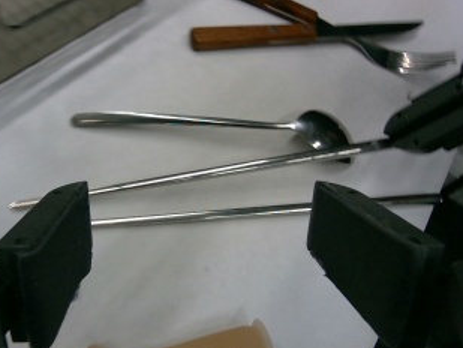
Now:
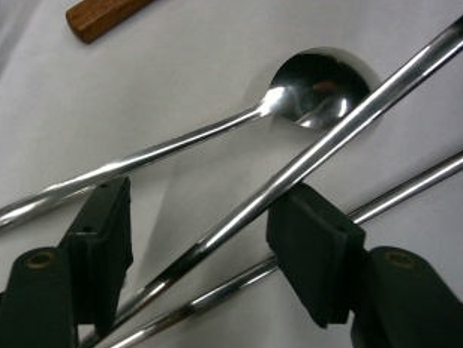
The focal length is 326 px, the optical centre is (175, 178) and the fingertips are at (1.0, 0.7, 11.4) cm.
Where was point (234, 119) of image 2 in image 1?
[273, 124]
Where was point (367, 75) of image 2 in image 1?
[350, 139]
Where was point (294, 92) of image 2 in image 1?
[312, 126]
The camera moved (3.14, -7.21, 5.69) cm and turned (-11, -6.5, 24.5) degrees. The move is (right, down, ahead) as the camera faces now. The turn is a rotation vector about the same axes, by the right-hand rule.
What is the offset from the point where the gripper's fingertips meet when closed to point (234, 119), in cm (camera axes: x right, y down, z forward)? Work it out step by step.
Same point in image 1: (273, 124)
Lens distortion: small
Without the rotation = (273, 124) rotated by (11, 6.5, -24.5) degrees = (273, 6)
Shift in y = 6 - 119 = -113 px
Pixels from centre = 6 - 178 = -172 px
Depth = (focal length · move down - pixels from centre · move ahead) / shift = (326 · (-7.21) - (-172) · 5.69) / (-113) = (-2350.46 - (-978.68)) / (-113) = -1371.78 / (-113) = 12.1 cm
Right of the camera = (x - centre x) · depth / focal length = (234 - 175) · 12.1 / 326 = 2.2 cm
Down from the camera = (y - centre y) · depth / focal length = (119 - 178) · 12.1 / 326 = -2.2 cm
Offset = (right, down, depth) - fingertips = (2.2, -2.2, 12.1) - (1.0, 0.7, 11.4) = (1.2, -2.9, 0.7) cm
If I closed now, would that point be between the fingertips? no
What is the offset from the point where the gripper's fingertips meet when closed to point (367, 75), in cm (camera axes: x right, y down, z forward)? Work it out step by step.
Same point in image 1: (350, 139)
Lens distortion: small
Without the rotation = (350, 139) rotated by (11, 6.5, -24.5) degrees = (362, -19)
Shift in y = -19 - 75 = -94 px
Pixels from centre = -19 - 178 = -197 px
Depth = (focal length · move down - pixels from centre · move ahead) / shift = (326 · (-7.21) - (-197) · 5.69) / (-94) = (-2350.46 - (-1120.93)) / (-94) = -1229.53 / (-94) = 13.1 cm
Right of the camera = (x - centre x) · depth / focal length = (367 - 175) · 13.1 / 326 = 7.7 cm
Down from the camera = (y - centre y) · depth / focal length = (75 - 178) · 13.1 / 326 = -4.1 cm
Offset = (right, down, depth) - fingertips = (7.7, -4.1, 13.1) - (1.0, 0.7, 11.4) = (6.7, -4.8, 1.7) cm
If I closed now, would that point be between the fingertips? no
